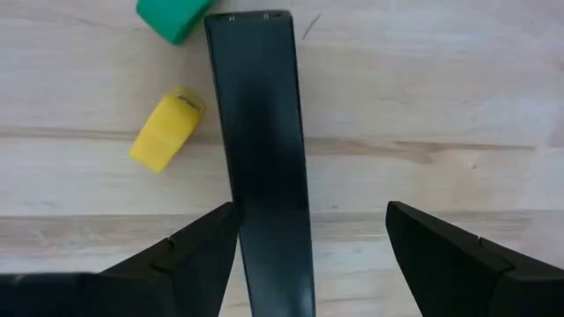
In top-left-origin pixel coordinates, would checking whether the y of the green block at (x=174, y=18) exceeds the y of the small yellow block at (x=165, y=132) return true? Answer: no
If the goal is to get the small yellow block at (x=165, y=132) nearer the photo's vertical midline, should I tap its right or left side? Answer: left
